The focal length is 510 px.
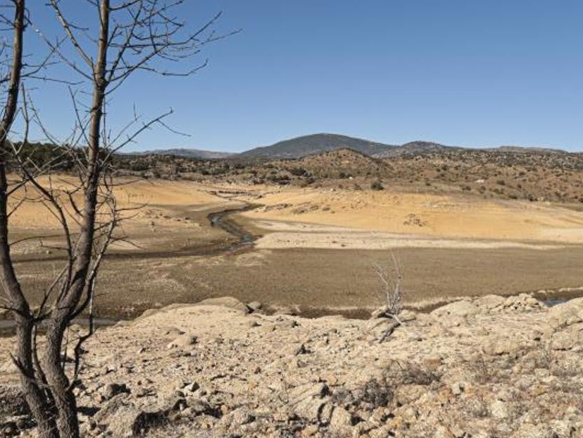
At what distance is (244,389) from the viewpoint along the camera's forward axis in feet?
27.4

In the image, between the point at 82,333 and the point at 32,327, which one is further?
the point at 82,333

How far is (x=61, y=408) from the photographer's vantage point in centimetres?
365

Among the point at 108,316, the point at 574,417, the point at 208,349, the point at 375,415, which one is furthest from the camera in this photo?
the point at 108,316

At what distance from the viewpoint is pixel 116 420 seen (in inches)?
251

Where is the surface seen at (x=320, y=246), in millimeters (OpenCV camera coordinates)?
(1867, 1764, 32724)

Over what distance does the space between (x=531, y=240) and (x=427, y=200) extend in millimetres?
18531

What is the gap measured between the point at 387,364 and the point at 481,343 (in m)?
2.04

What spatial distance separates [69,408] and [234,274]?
805 inches

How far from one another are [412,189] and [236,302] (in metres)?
57.6

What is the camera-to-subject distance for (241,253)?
97.8 ft

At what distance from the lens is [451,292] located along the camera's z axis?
858 inches

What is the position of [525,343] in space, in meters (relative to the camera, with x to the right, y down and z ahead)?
(4.04, 2.14, 8.81)

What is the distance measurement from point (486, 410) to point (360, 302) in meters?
14.1

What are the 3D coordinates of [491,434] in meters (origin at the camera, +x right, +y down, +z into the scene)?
(2.18, 2.34, 5.55)

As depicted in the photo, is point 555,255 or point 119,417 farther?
point 555,255

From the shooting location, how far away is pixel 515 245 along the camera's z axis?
1387 inches

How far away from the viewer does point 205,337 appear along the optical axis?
41.1 ft

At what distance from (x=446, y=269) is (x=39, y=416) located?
24520 mm

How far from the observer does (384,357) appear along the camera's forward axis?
31.2ft

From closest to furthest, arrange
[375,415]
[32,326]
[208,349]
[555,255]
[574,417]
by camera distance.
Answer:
[32,326]
[574,417]
[375,415]
[208,349]
[555,255]

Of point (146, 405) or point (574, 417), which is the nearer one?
point (574, 417)

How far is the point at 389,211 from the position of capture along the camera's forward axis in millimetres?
51600
